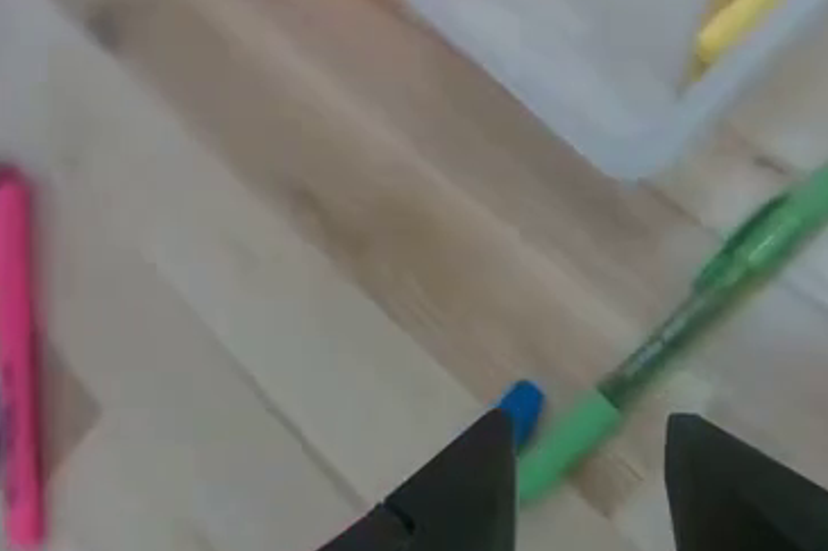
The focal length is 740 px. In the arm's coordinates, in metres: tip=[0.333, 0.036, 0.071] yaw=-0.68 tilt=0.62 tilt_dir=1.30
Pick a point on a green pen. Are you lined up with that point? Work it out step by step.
Green pen: at (763, 243)
Going straight down, the gripper lands at: (658, 452)
Offset right in the picture: about 0.030 m
Offset up in the picture: about 0.054 m
Picture right, in the arm's axes = (cos(yaw), sin(yaw)) = (cos(-0.68), sin(-0.68)) = (0.778, -0.629)
Picture up, in the arm's axes = (-sin(yaw), cos(yaw)) = (0.629, 0.778)
Move = offset right * picture right + offset up * picture up = 0.030 * (0.778, -0.629) + 0.054 * (0.629, 0.778) = (0.057, 0.023) m
Target = tip + move = (0.333, 0.036) + (0.057, 0.023) = (0.390, 0.059) m
Length of the move = sqrt(0.057^2 + 0.023^2) = 0.061 m
Lined up (within 0.02 m)? 0.061 >= 0.02, so no
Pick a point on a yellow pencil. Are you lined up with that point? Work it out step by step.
Yellow pencil: at (729, 21)
Going straight down, the gripper lands at: (658, 452)
Offset right in the picture: about 0.024 m
Offset up in the picture: about 0.115 m
Picture right, in the arm's axes = (cos(yaw), sin(yaw)) = (cos(-0.68), sin(-0.68)) = (0.778, -0.629)
Picture up, in the arm's axes = (-sin(yaw), cos(yaw)) = (0.629, 0.778)
Move = offset right * picture right + offset up * picture up = 0.024 * (0.778, -0.629) + 0.115 * (0.629, 0.778) = (0.091, 0.074) m
Target = tip + move = (0.333, 0.036) + (0.091, 0.074) = (0.424, 0.110) m
Length of the move = sqrt(0.091^2 + 0.074^2) = 0.117 m
Lined up (within 0.02 m)? 0.117 >= 0.02, so no
